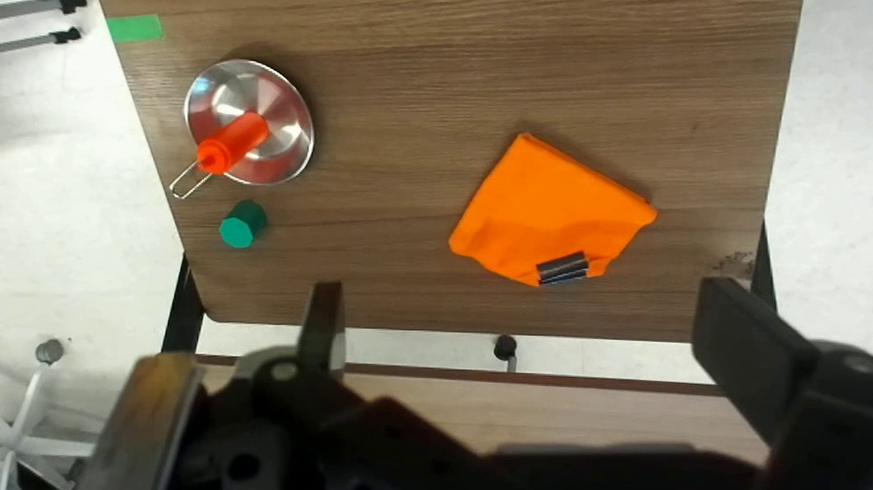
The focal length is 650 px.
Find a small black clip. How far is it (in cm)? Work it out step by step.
Position in the image: (563, 267)
Opposite edges: (538, 274), (588, 263)
Size in pixels = sqrt((588 - 538)**2 + (274 - 263)**2) = 51 px
Actual size ~ 4.9 cm
Depth = focal length * actual size / size in pixels = 650 * 4.9 / 51 = 62.5 cm
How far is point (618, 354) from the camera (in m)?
1.602
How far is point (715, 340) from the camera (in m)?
0.154
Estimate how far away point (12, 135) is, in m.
1.721
